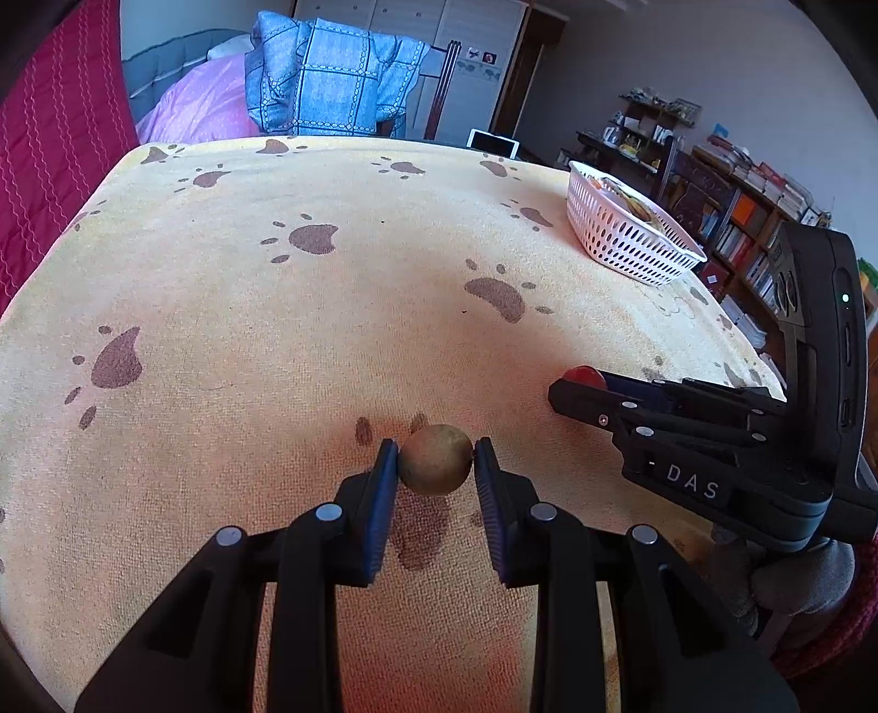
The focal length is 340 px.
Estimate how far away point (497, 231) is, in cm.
30.1
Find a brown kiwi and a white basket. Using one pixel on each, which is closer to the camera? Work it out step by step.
Brown kiwi: at (435, 467), depth ≈ 11.1 cm
White basket: at (630, 241), depth ≈ 26.7 cm
Comparison: 11.1 < 26.7
Answer: brown kiwi
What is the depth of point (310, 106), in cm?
48.0
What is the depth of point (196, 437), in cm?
11.9
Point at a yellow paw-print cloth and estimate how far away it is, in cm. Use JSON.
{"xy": [328, 328], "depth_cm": 17.8}
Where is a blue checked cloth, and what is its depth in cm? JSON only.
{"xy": [328, 88], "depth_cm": 47.6}
